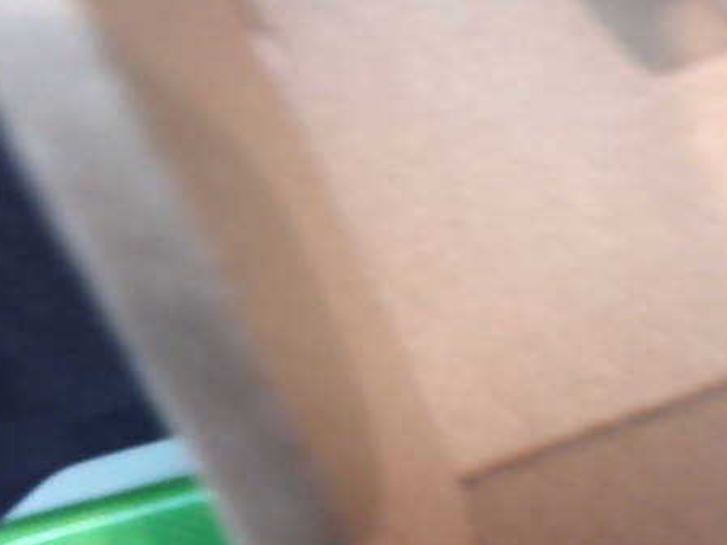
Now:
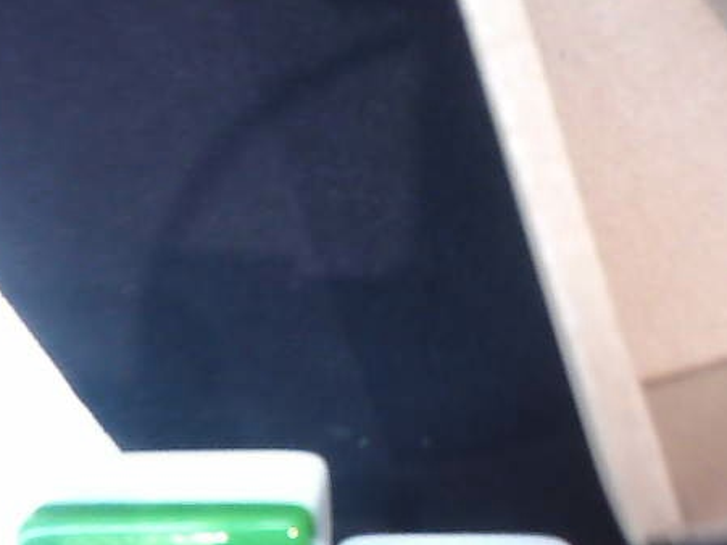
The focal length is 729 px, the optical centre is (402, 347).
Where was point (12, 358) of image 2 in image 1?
out of view
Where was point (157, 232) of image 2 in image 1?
out of view
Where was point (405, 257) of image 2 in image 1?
hidden
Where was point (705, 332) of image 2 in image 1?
[567, 395]
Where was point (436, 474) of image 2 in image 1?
out of view
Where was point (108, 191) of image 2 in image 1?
out of view
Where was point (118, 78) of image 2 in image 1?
out of view
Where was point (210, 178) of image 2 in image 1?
out of view
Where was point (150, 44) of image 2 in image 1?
out of view
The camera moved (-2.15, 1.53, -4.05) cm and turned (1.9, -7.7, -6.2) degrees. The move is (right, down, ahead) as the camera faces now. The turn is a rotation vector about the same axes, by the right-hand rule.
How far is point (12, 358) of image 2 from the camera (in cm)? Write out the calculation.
Match in image 1: out of view, so can't triangulate
Depth ≈ 16.0 cm
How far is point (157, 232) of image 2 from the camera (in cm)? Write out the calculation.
Match in image 1: out of view, so can't triangulate
Depth ≈ 14.8 cm
